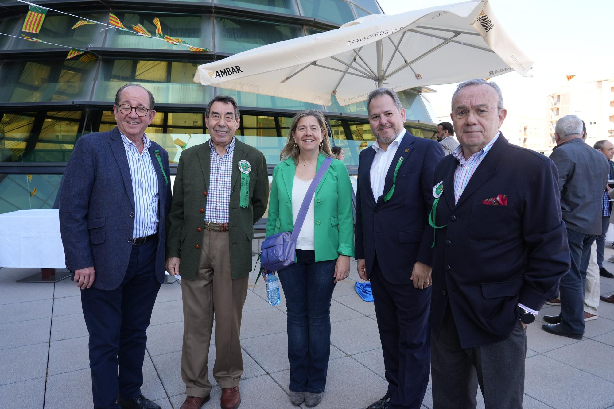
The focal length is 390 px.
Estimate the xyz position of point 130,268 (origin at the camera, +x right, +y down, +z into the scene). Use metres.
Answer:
(-1.21, 0.44, 2.70)

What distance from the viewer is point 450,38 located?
5129 millimetres

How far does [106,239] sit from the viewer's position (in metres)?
2.56

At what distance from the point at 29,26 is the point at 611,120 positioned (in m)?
89.6

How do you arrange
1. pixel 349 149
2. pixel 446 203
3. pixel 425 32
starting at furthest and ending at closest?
pixel 349 149 > pixel 425 32 > pixel 446 203

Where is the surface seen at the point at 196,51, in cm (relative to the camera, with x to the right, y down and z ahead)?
(-218, -303, 776)

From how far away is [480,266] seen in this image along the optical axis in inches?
76.5

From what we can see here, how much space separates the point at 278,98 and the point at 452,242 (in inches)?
280

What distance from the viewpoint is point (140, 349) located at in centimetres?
291

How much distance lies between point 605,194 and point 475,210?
513cm

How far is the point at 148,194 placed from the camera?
277 centimetres

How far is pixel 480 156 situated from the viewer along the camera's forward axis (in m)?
2.08

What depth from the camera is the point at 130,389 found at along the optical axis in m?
2.88

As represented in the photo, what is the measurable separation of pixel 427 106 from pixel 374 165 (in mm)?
8790

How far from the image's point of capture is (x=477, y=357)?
2031 mm

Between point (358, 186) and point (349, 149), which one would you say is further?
point (349, 149)

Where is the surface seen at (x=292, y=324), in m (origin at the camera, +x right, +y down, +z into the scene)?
(-0.11, 0.92, 3.03)

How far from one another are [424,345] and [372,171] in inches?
49.1

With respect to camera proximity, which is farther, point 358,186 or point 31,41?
point 31,41

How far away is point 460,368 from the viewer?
86.9 inches

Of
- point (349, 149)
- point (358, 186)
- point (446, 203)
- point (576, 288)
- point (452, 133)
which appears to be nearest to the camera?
point (446, 203)

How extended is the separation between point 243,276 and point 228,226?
0.43 meters

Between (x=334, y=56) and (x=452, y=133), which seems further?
(x=452, y=133)
